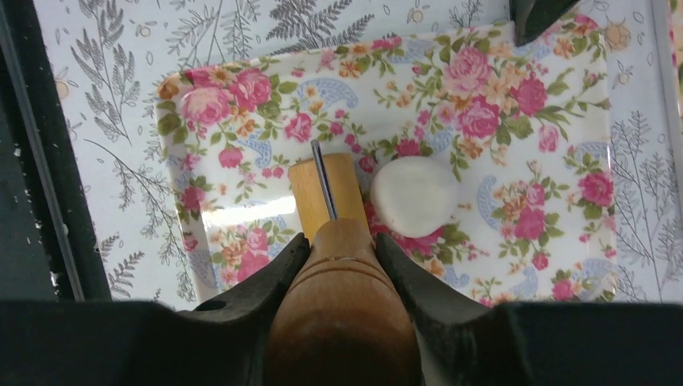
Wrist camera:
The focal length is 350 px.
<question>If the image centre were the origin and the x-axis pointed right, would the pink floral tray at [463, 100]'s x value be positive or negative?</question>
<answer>Positive</answer>
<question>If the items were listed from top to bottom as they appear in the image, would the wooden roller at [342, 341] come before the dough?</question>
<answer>No</answer>
